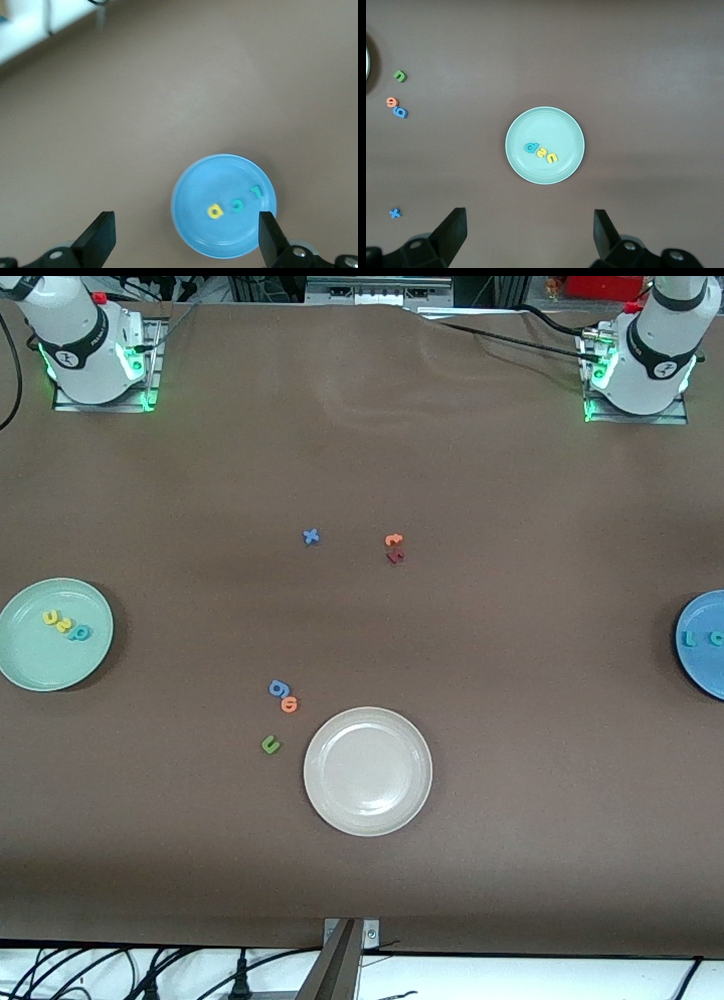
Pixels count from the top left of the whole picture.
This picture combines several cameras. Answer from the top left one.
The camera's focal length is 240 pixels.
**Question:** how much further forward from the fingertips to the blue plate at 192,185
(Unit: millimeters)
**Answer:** 308mm

